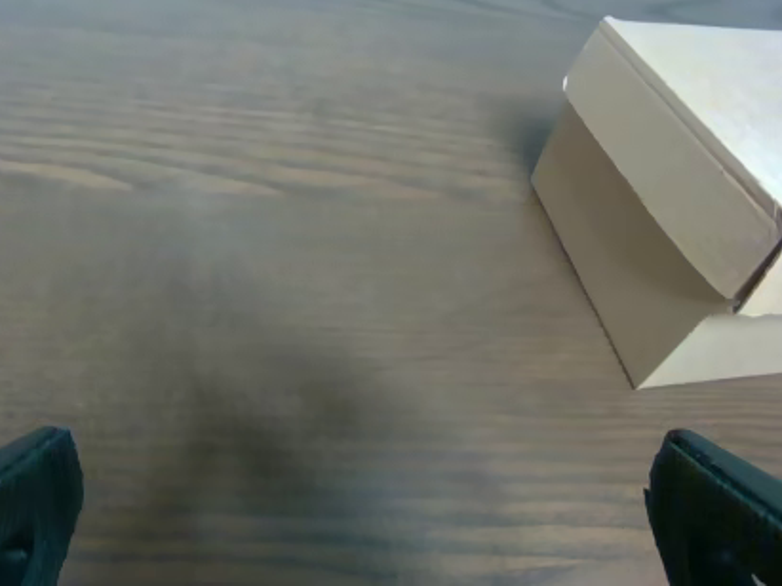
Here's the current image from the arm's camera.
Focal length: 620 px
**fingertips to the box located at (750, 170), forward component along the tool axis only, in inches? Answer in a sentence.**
The along-axis distance from the fingertips to the box located at (750, 170) works out to 4.8 inches.

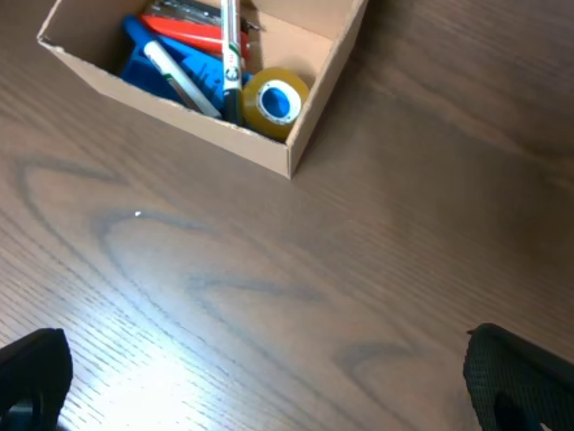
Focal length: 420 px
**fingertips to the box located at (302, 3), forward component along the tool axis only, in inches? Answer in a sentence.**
The along-axis distance from the fingertips to the box located at (302, 3) works out to 12.1 inches.

